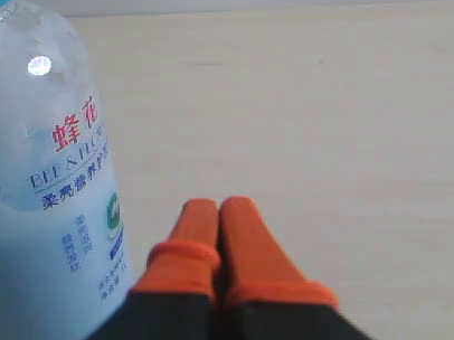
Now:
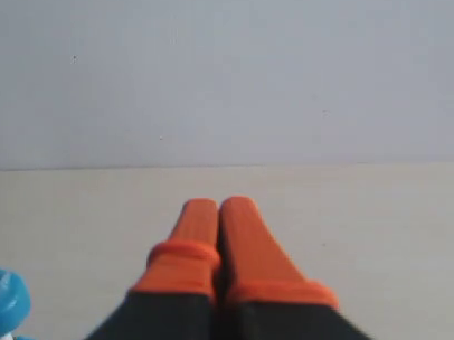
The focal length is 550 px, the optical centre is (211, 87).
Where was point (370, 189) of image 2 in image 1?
[367, 28]
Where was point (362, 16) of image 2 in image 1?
out of view
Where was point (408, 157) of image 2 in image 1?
[408, 5]
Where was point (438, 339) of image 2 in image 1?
[436, 134]
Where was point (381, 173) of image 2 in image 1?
[379, 17]
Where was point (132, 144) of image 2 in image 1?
out of view
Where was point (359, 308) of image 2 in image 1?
[353, 113]
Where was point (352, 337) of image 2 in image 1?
on the gripper
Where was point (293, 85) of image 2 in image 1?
out of view
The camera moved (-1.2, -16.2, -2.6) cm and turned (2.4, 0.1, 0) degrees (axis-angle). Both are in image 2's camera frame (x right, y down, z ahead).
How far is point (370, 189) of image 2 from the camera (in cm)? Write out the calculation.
Match in image 1: (367, 28)
Lens distortion: small
With the camera's turn undone = (367, 28) rotated by (-2.4, -0.1, 0) degrees = (365, 51)
Disparity in y = 51 - 189 = -138 px
Pixels from centre = 51 - 87 = -36 px
Depth = (focal length × move down - pixels from centre × move ahead) / disparity = (550 × (-16.2) - (-36) × (-2.6)) / (-138) = (-8910 - 93.6) / (-138) = -9003.6 / (-138) = 65.2 cm
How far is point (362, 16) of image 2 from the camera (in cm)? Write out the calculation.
Match in image 1: out of view, so can't triangulate
Depth ≈ 62.5 cm
